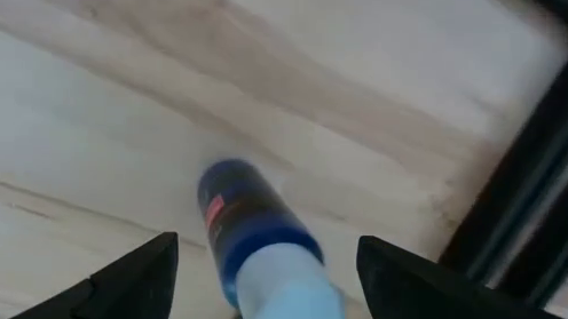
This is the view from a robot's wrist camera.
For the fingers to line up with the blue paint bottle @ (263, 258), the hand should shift 0.1 inches to the left.
